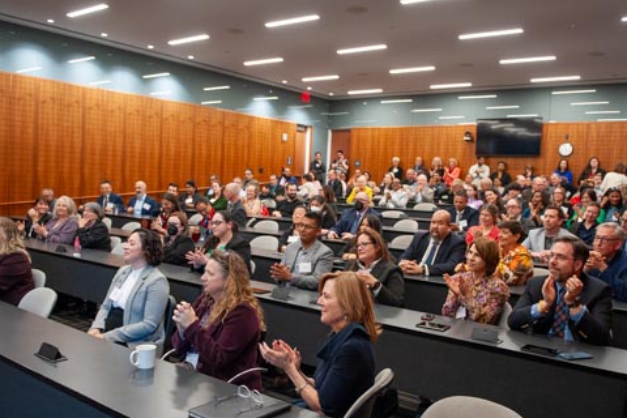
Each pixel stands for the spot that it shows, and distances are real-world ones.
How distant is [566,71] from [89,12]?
10375 mm

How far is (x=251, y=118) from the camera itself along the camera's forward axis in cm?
1565

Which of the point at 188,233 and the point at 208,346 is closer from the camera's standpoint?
the point at 208,346

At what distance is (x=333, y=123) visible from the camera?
62.0 ft

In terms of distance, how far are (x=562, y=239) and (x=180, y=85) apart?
39.4 feet

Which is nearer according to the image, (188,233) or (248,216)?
(188,233)

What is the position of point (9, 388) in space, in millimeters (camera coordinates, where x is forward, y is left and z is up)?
(2470, 1389, -822)

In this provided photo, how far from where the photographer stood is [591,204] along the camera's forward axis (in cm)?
599

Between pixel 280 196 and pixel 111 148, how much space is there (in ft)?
13.0

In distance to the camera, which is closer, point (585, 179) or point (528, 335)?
point (528, 335)

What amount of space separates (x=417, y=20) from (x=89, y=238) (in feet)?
20.1

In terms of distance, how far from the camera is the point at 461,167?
16.3 meters

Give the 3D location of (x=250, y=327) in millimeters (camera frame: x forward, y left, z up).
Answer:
(2647, 313, -586)

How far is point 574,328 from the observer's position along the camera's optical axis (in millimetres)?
3016

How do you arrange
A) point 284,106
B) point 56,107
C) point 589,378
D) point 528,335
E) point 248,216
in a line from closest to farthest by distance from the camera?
1. point 589,378
2. point 528,335
3. point 248,216
4. point 56,107
5. point 284,106

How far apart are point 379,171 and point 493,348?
1535 cm

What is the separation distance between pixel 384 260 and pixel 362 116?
48.2 feet

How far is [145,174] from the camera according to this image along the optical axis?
12.9m

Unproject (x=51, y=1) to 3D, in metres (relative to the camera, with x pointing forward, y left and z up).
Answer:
(8.92, 4.30, 3.40)

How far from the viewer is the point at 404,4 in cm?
809

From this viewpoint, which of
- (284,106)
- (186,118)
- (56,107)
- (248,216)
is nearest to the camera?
(248,216)

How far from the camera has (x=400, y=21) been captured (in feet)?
29.4

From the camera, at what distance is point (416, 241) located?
5232 millimetres
